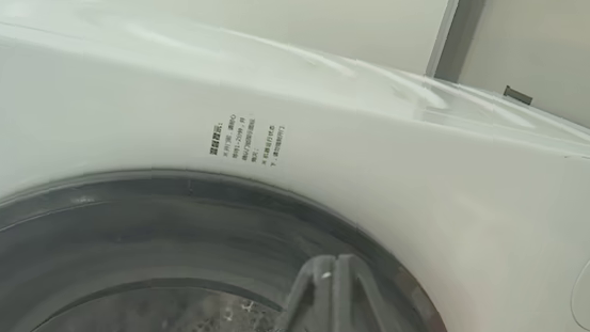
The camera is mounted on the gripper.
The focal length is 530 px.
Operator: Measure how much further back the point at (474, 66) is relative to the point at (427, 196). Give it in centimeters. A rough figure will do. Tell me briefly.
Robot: Roughly 69 centimeters farther from the camera.
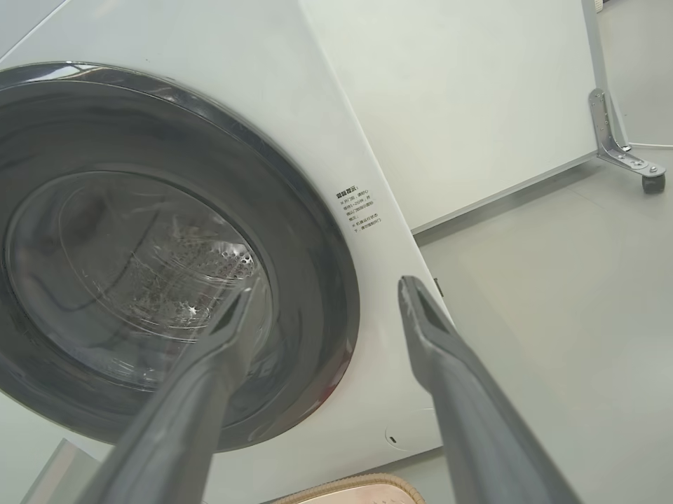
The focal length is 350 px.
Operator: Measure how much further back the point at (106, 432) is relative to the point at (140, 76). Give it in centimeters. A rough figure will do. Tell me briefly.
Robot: Roughly 17 centimeters farther from the camera.
